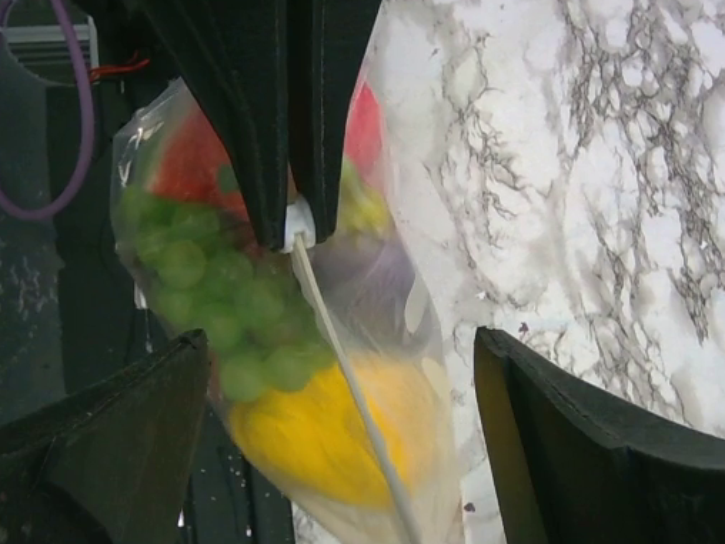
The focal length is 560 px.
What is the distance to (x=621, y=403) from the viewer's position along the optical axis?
0.292ft

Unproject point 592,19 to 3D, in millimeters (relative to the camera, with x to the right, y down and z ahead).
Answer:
(220, -241, 526)

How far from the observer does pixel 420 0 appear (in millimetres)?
502

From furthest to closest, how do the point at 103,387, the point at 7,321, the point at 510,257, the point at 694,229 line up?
the point at 694,229 → the point at 510,257 → the point at 7,321 → the point at 103,387

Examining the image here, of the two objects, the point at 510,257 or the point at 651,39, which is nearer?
the point at 510,257

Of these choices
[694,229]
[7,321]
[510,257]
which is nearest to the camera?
[7,321]

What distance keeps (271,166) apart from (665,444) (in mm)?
99

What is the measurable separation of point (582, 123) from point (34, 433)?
0.522 m

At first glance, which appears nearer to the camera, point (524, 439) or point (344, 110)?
point (524, 439)

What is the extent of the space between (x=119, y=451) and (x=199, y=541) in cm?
37.3

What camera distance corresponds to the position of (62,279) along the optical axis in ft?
1.389

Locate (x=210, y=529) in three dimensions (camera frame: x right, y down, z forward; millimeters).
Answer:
(-114, 192, 418)

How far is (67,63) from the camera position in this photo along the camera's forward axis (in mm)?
443

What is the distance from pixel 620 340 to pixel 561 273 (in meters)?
0.078

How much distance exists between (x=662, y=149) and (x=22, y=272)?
56.0cm

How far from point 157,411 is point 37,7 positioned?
467 millimetres

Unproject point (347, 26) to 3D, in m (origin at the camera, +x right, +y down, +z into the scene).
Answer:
(-0.003, -0.051, 0.116)

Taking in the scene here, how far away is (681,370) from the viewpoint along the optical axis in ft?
1.615

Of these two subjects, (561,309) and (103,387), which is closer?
(103,387)

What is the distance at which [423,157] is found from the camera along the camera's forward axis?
1.581ft

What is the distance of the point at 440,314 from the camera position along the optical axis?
0.465m

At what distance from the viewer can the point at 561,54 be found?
0.516 meters

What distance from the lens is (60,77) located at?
1.448 feet
